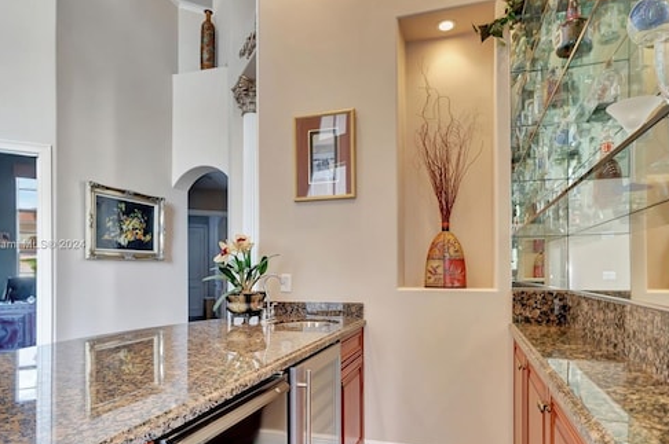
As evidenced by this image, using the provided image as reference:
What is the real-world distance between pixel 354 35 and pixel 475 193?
1.32 m

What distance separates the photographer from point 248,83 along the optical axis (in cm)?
382

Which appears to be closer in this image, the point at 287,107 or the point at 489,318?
the point at 489,318

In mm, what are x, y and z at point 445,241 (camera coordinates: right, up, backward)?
(718, -128, -2602)

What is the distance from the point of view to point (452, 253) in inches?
102

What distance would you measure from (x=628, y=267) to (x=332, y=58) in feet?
6.91

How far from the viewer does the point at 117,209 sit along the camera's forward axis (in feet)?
15.0

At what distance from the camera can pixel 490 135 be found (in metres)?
2.75

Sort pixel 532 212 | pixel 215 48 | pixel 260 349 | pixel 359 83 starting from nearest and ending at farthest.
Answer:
pixel 260 349
pixel 532 212
pixel 359 83
pixel 215 48

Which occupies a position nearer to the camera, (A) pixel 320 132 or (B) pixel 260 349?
(B) pixel 260 349

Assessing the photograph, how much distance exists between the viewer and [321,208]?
2693 millimetres

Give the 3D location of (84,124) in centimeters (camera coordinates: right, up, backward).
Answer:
(-256, 99, -437)

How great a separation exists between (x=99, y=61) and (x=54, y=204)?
1.68m

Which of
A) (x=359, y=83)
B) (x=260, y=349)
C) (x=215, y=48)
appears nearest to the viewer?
(x=260, y=349)

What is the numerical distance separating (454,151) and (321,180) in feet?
3.11

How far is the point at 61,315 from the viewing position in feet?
12.8

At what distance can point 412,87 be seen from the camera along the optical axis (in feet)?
9.71

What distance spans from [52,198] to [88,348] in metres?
2.99

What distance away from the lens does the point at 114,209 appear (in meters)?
4.53

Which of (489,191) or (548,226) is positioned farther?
(489,191)

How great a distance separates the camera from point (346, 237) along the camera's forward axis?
2622 millimetres

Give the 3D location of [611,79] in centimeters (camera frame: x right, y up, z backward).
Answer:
(89, 45, -130)

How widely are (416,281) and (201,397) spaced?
207cm
